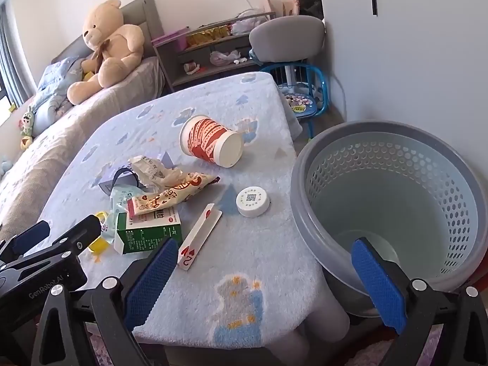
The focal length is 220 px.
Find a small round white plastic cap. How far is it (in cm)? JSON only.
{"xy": [251, 201], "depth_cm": 25.0}
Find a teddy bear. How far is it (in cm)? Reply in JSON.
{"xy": [116, 41], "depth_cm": 112.7}
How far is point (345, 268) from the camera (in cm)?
15.5
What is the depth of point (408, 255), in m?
0.346
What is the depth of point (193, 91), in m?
0.616
